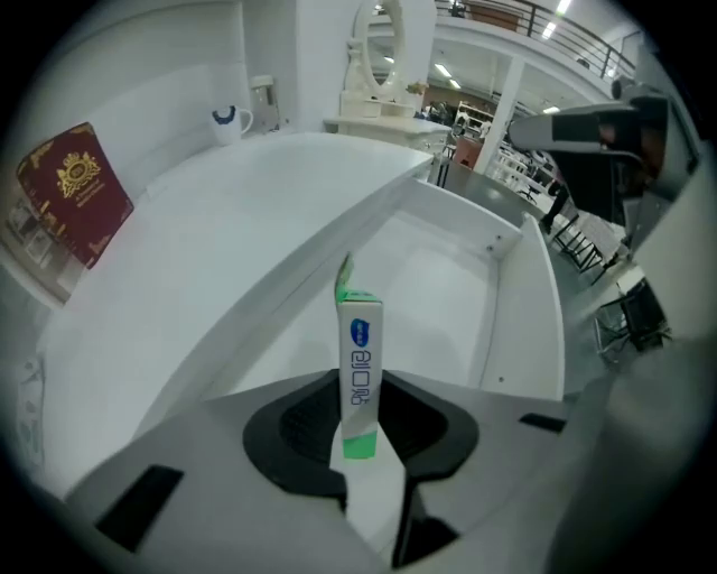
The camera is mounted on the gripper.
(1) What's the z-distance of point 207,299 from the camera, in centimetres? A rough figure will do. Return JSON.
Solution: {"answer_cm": 8}
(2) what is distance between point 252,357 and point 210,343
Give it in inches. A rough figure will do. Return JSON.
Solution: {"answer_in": 5}
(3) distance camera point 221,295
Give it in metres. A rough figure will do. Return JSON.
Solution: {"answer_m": 0.09}
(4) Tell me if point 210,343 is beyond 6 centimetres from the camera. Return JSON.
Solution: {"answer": true}
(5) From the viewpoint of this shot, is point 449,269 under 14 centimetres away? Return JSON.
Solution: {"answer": false}
